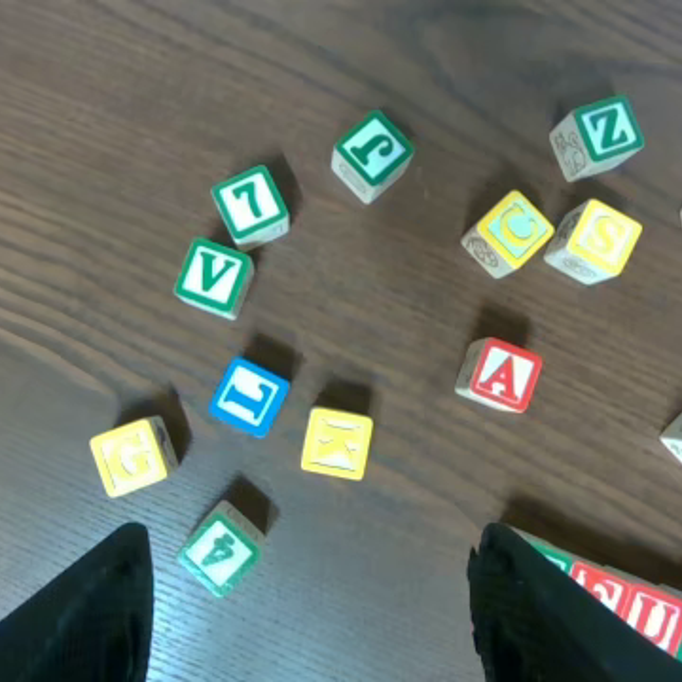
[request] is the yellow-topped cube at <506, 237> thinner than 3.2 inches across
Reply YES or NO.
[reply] YES
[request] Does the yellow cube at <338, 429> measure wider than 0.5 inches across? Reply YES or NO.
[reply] YES
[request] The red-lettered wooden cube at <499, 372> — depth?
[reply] 11.8 inches
